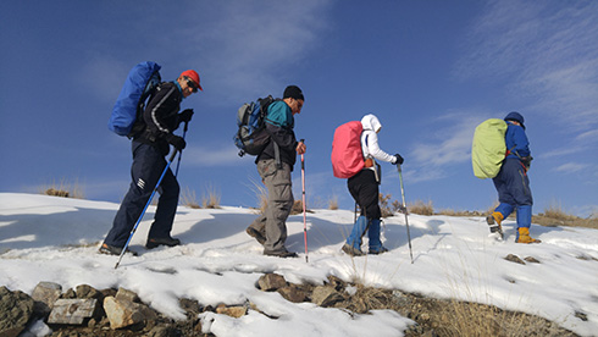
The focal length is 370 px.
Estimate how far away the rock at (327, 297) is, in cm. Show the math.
Endpoints: (310, 297), (344, 298)
Physical size ≈ 32.0 cm
Size in the image = √((344 − 310)² + (298 − 297)²) = 34 px
Distance = focal length × physical size ÷ size in the image = 370 × 32.0 ÷ 34 = 348.2 cm
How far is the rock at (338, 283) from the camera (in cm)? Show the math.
Endpoints: (327, 277), (345, 288)
Physical size ≈ 23.6 cm
Size in the image = √((345 − 327)² + (288 − 277)²) = 21 px
Distance = focal length × physical size ÷ size in the image = 370 × 23.6 ÷ 21 = 415.8 cm
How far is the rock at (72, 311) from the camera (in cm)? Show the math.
Endpoints: (50, 311), (95, 311)
Physical size ≈ 34.0 cm
Size in the image = 95 − 50 = 45 px
Distance = focal length × physical size ÷ size in the image = 370 × 34.0 ÷ 45 = 279.6 cm
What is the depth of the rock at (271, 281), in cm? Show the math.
Endpoints: (256, 282), (287, 282)
Physical size ≈ 31.3 cm
Size in the image = 287 − 256 = 31 px
Distance = focal length × physical size ÷ size in the image = 370 × 31.3 ÷ 31 = 373.6 cm
